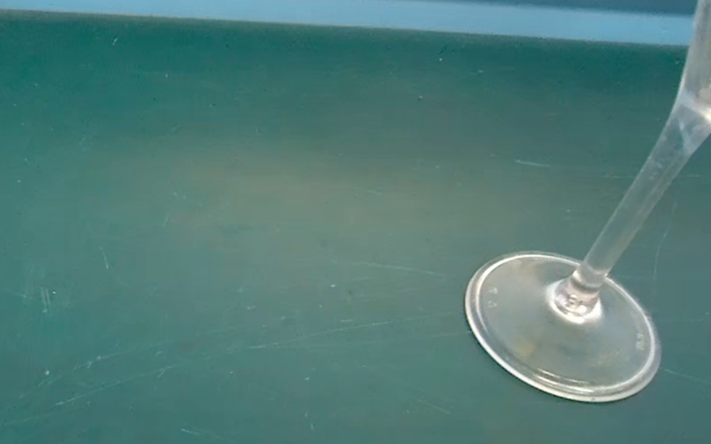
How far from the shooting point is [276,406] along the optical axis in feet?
0.65

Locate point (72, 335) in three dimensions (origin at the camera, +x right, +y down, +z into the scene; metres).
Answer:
(-0.101, 0.037, 0.200)

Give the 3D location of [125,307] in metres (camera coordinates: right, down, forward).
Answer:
(-0.086, 0.029, 0.215)

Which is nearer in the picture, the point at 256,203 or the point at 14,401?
the point at 14,401

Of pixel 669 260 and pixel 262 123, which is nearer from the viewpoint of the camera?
pixel 669 260

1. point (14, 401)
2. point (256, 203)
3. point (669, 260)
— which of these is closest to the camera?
point (14, 401)

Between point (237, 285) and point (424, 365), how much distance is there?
7.5cm

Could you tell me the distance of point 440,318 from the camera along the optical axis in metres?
0.24

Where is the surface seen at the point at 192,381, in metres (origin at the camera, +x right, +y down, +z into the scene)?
(-0.055, 0.051, 0.197)

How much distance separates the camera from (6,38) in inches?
13.33

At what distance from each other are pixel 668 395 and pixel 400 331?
9.3 centimetres

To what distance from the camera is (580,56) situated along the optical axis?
1.389 feet

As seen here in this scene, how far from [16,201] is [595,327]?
237mm

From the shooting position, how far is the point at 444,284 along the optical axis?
257 millimetres

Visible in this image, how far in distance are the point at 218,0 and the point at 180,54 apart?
49 millimetres

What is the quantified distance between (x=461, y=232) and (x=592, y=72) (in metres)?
0.17

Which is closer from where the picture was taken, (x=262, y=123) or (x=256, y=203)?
(x=256, y=203)

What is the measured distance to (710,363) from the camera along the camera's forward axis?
25.4cm

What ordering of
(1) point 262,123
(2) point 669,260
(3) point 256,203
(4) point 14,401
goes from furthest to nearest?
(1) point 262,123, (2) point 669,260, (3) point 256,203, (4) point 14,401

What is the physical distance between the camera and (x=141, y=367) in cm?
19.6

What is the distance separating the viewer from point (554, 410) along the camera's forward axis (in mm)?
220

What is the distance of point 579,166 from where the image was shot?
1.106 feet

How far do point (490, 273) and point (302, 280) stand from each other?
7.4cm
